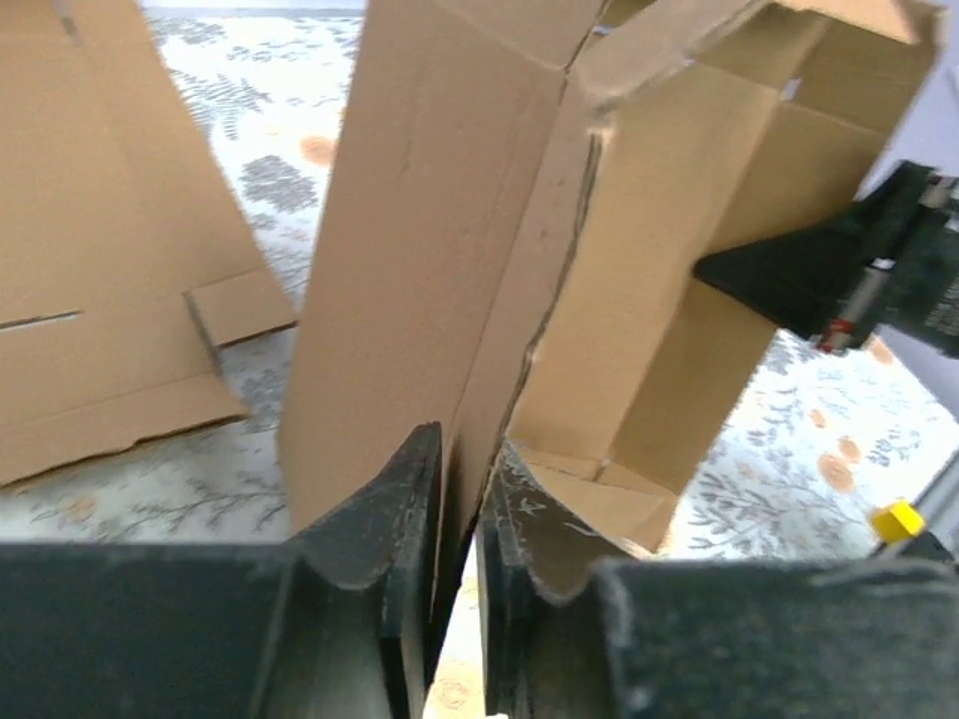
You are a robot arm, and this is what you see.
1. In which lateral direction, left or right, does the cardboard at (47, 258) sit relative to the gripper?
Left.
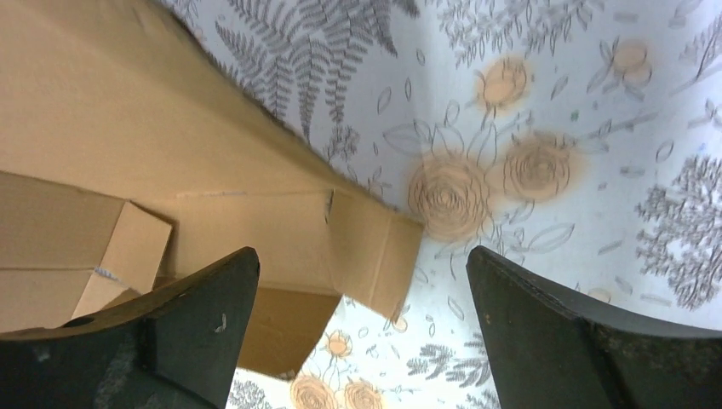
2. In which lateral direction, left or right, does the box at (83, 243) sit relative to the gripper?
Left.
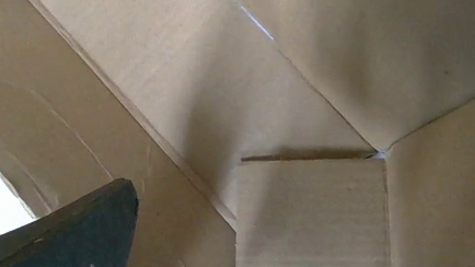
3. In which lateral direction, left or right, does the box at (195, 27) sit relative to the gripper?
Left.
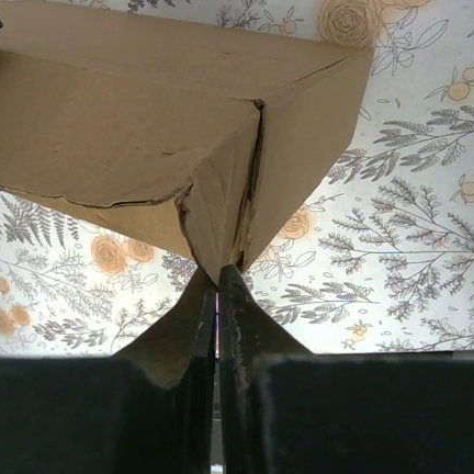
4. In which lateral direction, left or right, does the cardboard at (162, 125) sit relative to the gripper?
Left.
